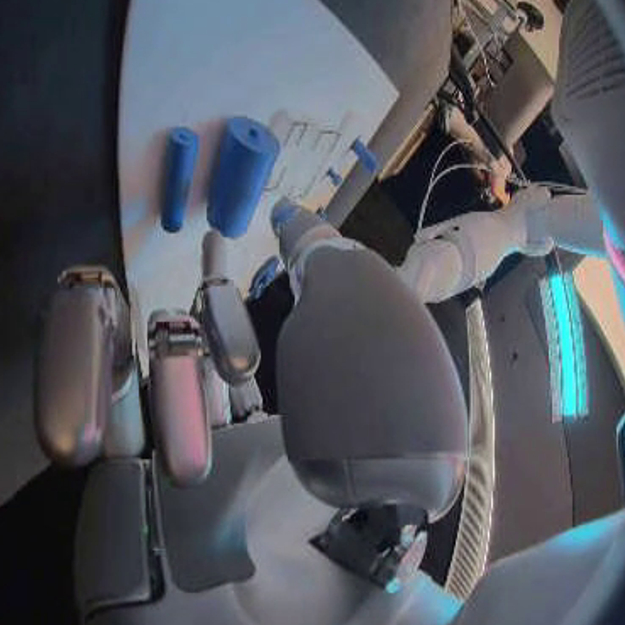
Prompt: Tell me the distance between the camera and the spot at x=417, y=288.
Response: About 14.0 inches.

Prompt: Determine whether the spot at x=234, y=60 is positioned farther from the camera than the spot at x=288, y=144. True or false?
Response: False.

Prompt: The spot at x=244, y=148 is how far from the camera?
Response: About 3.9 inches.

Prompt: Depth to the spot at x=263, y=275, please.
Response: About 14.8 inches.

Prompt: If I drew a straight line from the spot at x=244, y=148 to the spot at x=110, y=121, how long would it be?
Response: About 2.5 inches.

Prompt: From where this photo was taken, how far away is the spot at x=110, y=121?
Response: About 2.1 inches.

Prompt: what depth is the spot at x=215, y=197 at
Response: About 4.8 inches.

